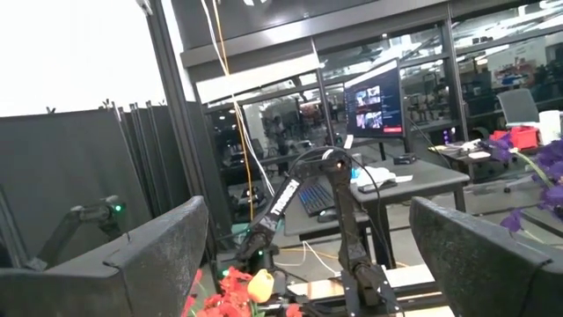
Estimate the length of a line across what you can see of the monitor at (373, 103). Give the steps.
Real span ≈ 30.2 cm
Opposite edges: (371, 71), (376, 137)
Span in the image = √((376 - 371)² + (137 - 71)²) = 66 px
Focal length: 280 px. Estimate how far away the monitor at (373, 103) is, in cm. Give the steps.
Distance = focal length × real span / span in the image = 280 × 30.2 / 66 = 128.1 cm
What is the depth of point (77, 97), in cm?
210.3
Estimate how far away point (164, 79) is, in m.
0.653
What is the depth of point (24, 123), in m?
1.784
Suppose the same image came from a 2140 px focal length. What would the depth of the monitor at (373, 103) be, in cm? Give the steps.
Distance = focal length × real span / span in the image = 2140 × 30.2 / 66 = 979.2 cm
